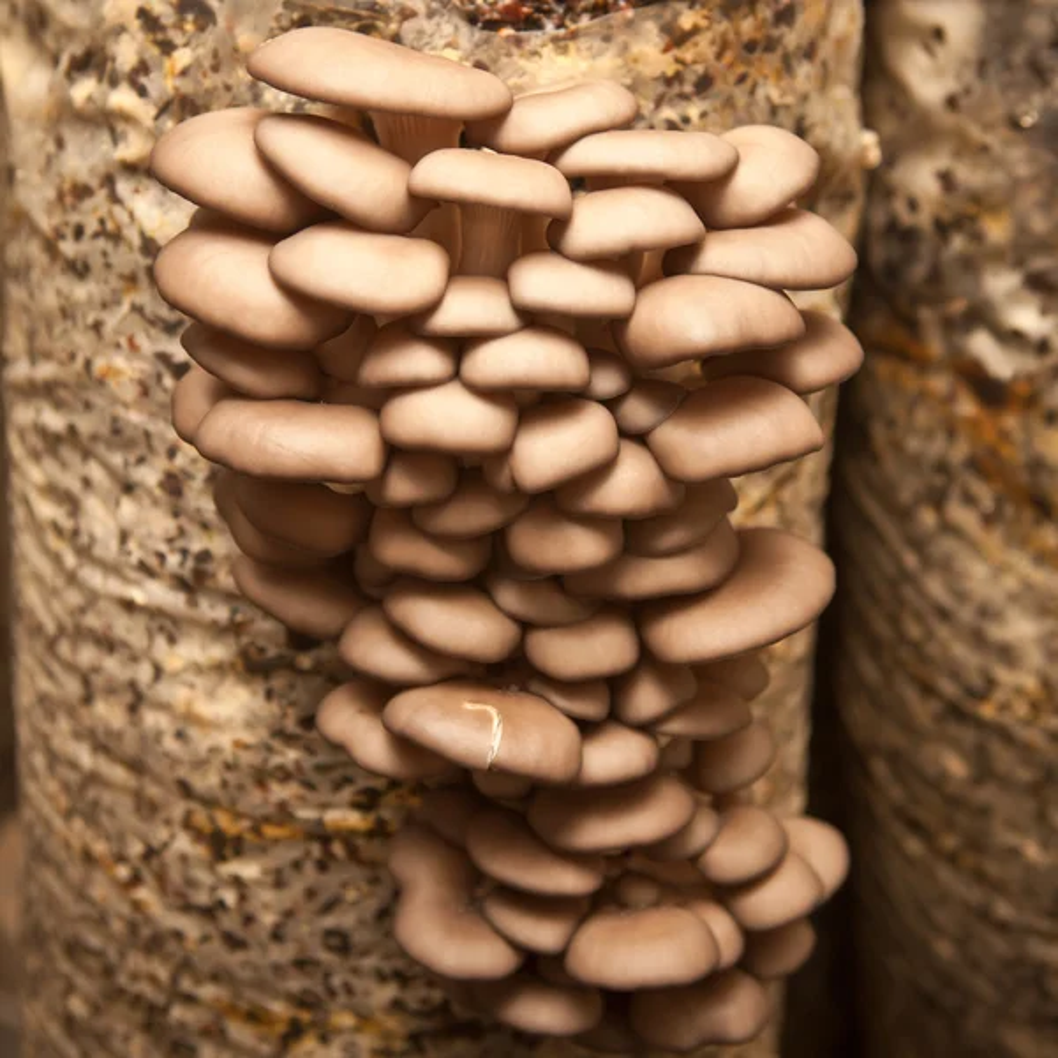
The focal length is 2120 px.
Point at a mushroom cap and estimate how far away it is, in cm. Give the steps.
Pixel: (374, 76)
Endpoints: (251, 55), (508, 101)
Size in pixels = √((508 − 251)² + (101 − 55)²) = 261 px
Physical size ≈ 7.0 cm
Distance = focal length × physical size ÷ size in pixels = 2120 × 7.0 ÷ 261 = 56.9 cm
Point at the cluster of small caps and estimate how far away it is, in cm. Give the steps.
Pixel: (528, 501)
Endpoints: (387, 43), (676, 1044)
Size in pixels = √((676 − 387)² + (1044 − 43)²) = 1042 px
Physical size ≈ 30.2 cm
Distance = focal length × physical size ÷ size in pixels = 2120 × 30.2 ÷ 1042 = 61.4 cm
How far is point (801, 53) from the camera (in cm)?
71.1
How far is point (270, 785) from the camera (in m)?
0.782
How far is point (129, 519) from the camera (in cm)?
75.8
